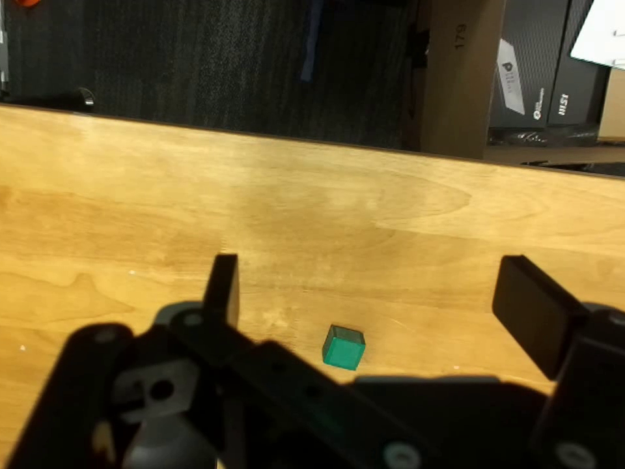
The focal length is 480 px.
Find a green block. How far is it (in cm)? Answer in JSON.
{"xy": [344, 352], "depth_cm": 47.9}
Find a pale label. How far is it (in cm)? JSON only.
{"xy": [511, 79], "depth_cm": 97.4}
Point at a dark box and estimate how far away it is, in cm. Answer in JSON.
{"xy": [542, 46], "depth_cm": 95.3}
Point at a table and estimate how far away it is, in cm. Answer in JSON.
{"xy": [60, 228], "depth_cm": 46.6}
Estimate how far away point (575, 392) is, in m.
0.083
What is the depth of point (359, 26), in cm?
110.8
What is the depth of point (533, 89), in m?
0.978
